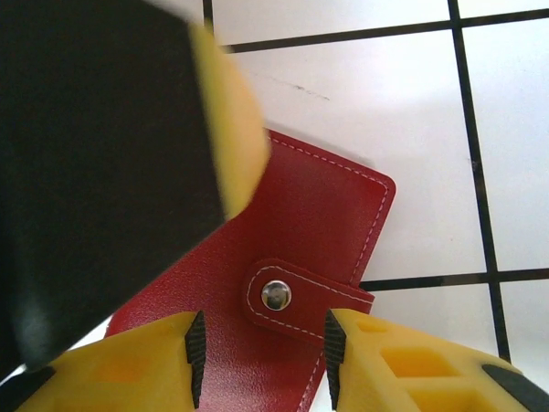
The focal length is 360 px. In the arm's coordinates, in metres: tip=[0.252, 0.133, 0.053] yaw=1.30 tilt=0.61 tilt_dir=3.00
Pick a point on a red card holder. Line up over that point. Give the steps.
Red card holder: pixel (306, 233)
Going straight down, the gripper lands at: (270, 311)
Error right in the image ≈ 0.013 m
Error up in the image ≈ 0.025 m
Image right, in the arm's axes = (cos(yaw), sin(yaw)) = (cos(1.30), sin(1.30)) = (0.267, 0.964)
Image up, in the arm's axes = (-sin(yaw), cos(yaw)) = (-0.964, 0.267)
Move = error right · image right + error up · image up = 0.013 · (0.267, 0.964) + 0.025 · (-0.964, 0.267) = (-0.021, 0.019) m
Target = tip + move = (0.252, 0.133) + (-0.021, 0.019) = (0.231, 0.152) m
Length of the move = √((-0.021)² + 0.019²) = 0.028 m
Lined up before moving (within 0.02 m)? 0.028 ≥ 0.02, so no
